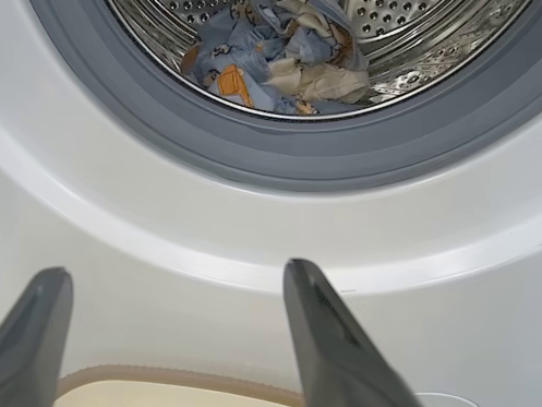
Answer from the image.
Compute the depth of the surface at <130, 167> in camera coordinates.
Roughly 319 millimeters.
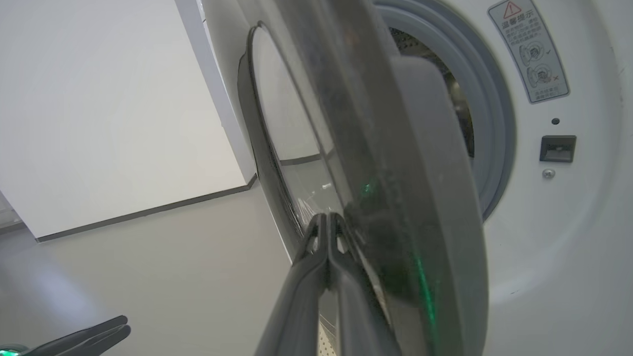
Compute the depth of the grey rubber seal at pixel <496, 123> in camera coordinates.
Roughly 196 millimeters.
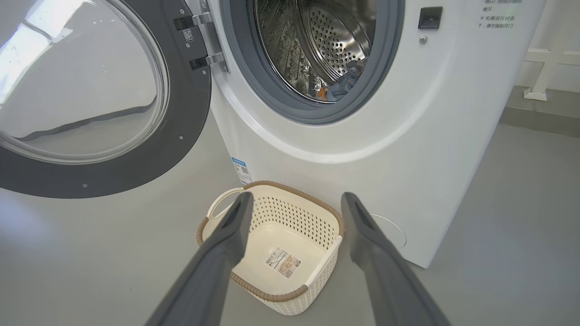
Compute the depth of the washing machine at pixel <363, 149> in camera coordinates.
Roughly 364 millimeters.
